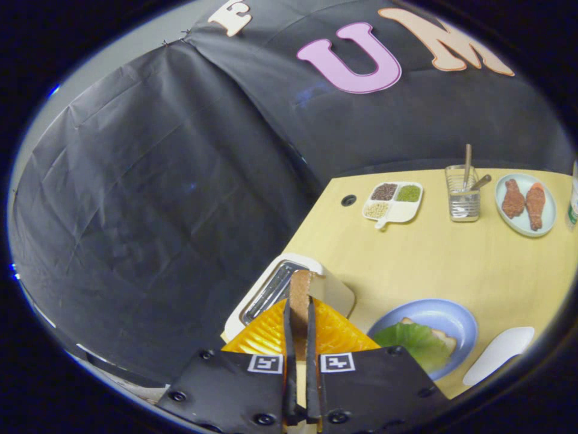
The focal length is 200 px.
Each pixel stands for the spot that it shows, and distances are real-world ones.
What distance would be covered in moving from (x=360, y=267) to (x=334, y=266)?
0.07 meters

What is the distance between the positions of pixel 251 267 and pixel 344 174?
1.974ft

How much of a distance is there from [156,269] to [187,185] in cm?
37.3

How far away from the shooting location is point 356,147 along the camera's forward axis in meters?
0.66

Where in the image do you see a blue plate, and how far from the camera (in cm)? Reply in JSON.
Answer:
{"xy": [453, 319], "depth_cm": 18.7}

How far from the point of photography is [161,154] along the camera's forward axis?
1.917 feet

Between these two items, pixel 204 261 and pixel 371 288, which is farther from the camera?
pixel 204 261

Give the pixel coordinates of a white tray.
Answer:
(498, 354)

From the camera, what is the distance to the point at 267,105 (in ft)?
2.20

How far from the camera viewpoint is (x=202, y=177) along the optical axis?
683mm

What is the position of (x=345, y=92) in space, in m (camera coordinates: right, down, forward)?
(0.166, -0.445, 0.476)

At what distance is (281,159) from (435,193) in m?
0.63

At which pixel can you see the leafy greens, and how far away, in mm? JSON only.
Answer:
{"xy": [416, 342], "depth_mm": 191}

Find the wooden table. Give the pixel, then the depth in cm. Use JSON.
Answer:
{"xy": [453, 259], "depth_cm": 27.9}

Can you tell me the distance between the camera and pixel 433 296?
0.854 ft

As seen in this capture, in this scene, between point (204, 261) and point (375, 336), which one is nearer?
point (375, 336)

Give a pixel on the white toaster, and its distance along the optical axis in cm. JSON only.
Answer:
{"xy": [333, 289], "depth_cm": 28.8}

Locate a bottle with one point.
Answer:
[575,202]

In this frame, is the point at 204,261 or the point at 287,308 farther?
the point at 204,261

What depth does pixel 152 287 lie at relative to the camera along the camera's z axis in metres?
0.56

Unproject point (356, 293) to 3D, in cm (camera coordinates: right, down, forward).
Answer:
(14.1, 18.5, 36.9)

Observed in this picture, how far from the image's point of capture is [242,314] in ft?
0.90

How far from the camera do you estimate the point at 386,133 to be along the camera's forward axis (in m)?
0.54
